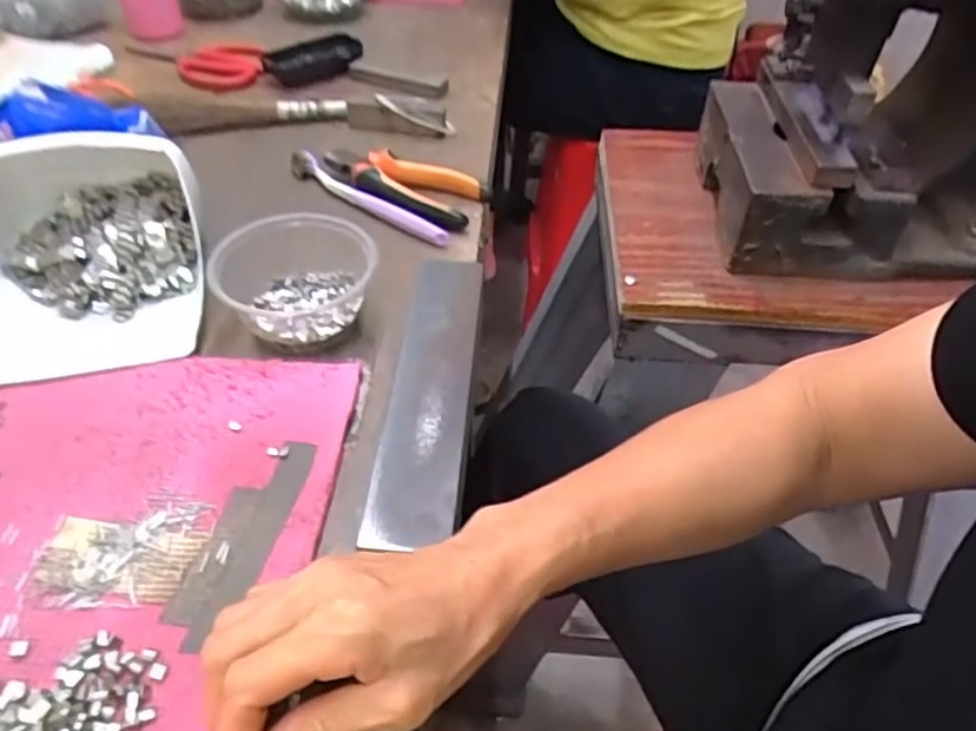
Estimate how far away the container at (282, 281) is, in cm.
48.1
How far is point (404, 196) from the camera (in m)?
0.588
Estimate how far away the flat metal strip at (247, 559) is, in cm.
36.8
